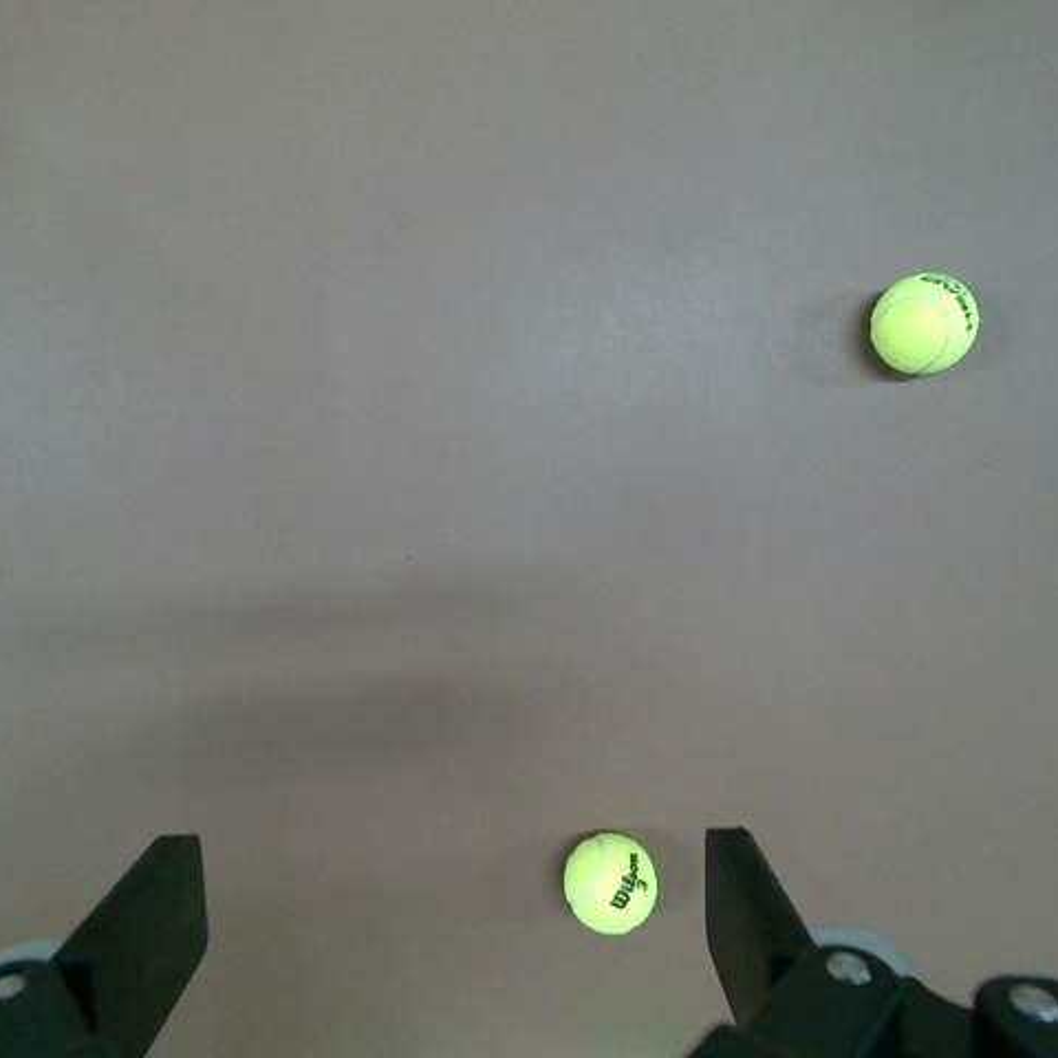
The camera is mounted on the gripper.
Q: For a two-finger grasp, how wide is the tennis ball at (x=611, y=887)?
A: ~2.6 inches
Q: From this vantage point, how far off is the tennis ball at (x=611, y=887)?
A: ~23.7 inches
